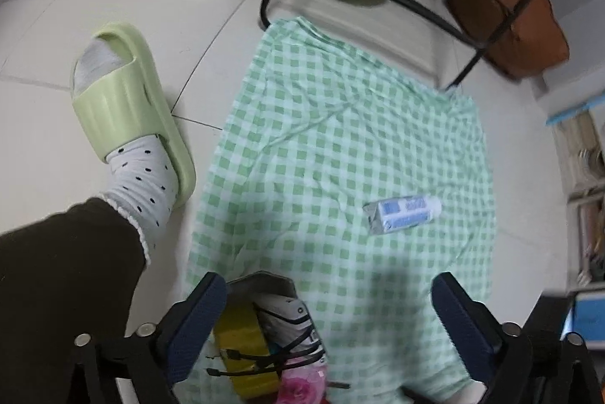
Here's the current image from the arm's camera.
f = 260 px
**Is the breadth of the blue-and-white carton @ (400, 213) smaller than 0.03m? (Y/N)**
N.

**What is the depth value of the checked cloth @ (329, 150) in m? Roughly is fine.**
Maybe 0.40m.

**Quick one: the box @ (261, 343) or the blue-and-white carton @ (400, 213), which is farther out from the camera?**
the blue-and-white carton

